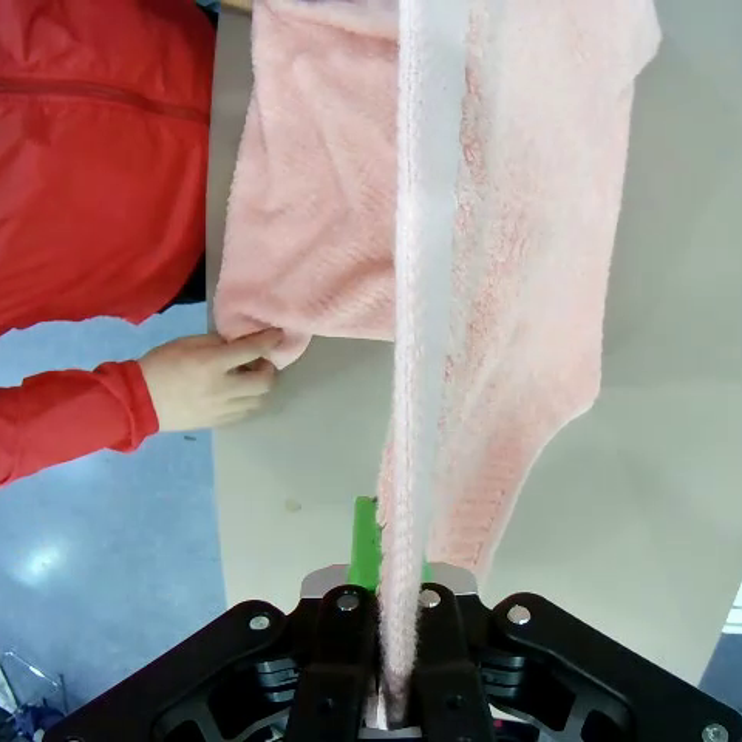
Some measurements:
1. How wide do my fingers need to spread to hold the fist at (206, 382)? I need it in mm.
90
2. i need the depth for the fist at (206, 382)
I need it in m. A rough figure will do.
0.51
